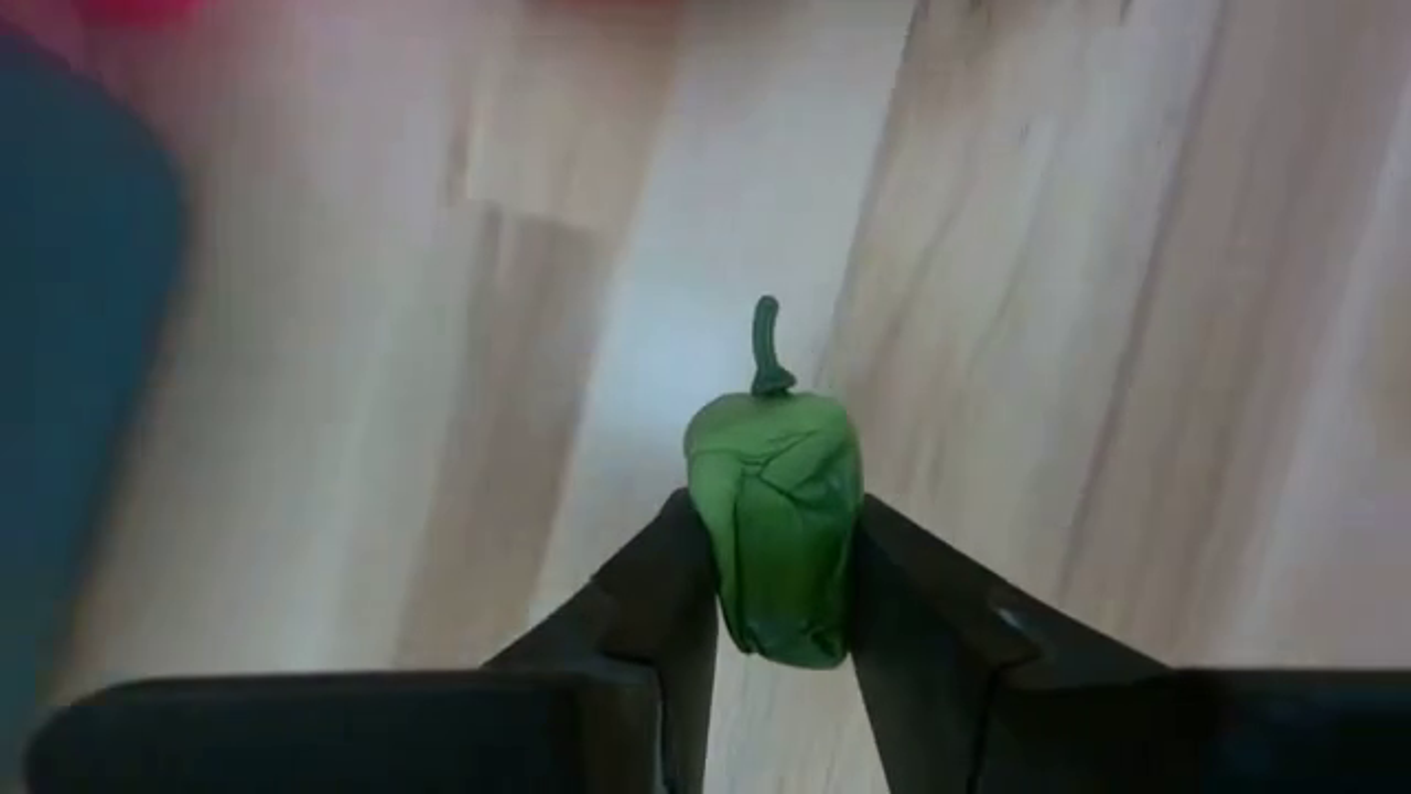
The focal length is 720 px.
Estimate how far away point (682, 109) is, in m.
0.145
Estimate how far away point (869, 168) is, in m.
0.141
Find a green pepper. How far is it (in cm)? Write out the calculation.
Pixel: (770, 526)
Edge pixels: (691, 495), (860, 475)
Apparent size = √((860 - 691)² + (495 - 475)²) = 170 px
True size ≈ 2.2 cm
Depth = focal length · true size / apparent size = 720 · 2.2 / 170 = 9.3 cm
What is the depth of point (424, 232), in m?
0.153
